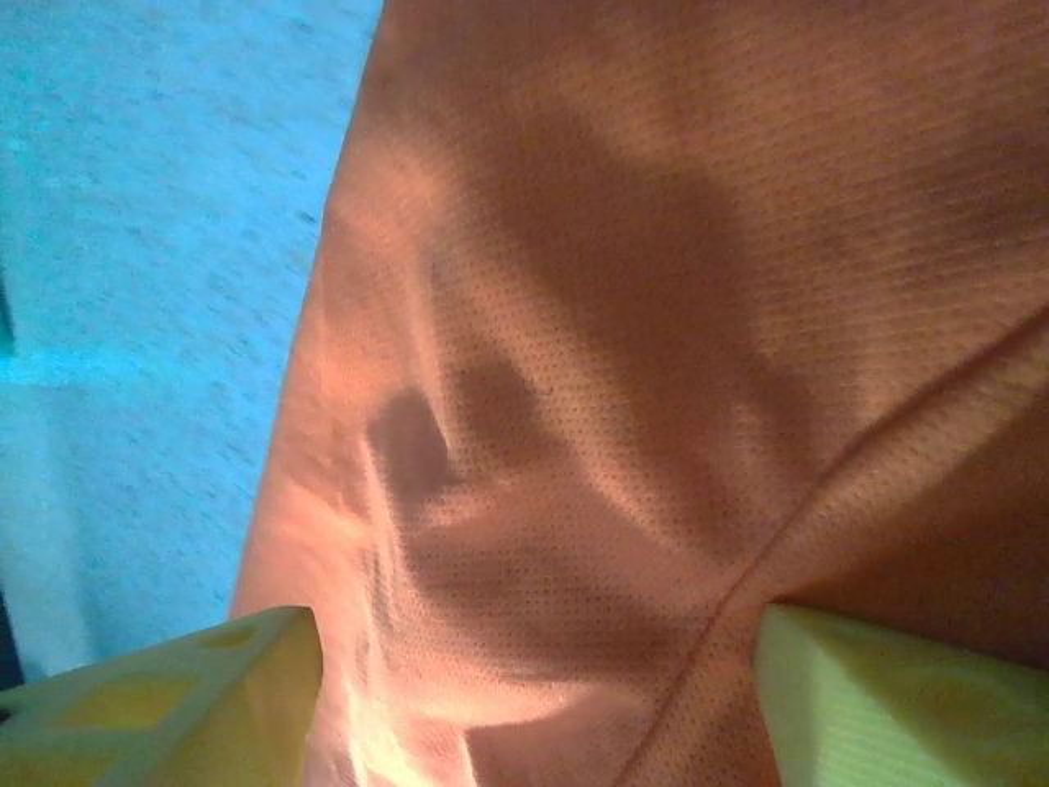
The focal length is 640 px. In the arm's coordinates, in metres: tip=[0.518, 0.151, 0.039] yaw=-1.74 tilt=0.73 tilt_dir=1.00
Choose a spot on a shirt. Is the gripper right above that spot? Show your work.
Shirt: pixel (590, 361)
Where the gripper would land: (599, 595)
Gap right in the image ≈ -0.002 m
Gap up in the image ≈ 0.038 m
Image right, in the arm's axes = (cos(yaw), sin(yaw)) = (cos(-1.74), sin(-1.74)) = (-0.168, -0.986)
Image up, in the arm's axes = (-sin(yaw), cos(yaw)) = (0.986, -0.168)
Move = gap right × image right + gap up × image up = -0.002 × (-0.168, -0.986) + 0.038 × (0.986, -0.168) = (0.038, -0.004) m
Goal = tip + move = (0.518, 0.151) + (0.038, -0.004) = (0.556, 0.147) m
Distance to move = √(0.038² + (-0.004)²) = 0.038 m
Lined up (within 0.02 m)? 0.038 ≥ 0.02, so no
